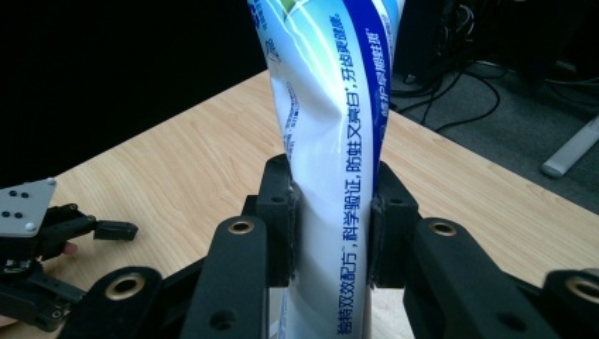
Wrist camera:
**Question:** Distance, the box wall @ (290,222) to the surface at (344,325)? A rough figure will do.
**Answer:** This photo doesn't show any box wall.

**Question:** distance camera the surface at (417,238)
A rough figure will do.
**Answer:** I'd estimate 0.07 m.

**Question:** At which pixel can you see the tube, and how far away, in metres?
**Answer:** (332,141), 0.08 m

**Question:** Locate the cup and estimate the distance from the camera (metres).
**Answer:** I can't spot any cup.

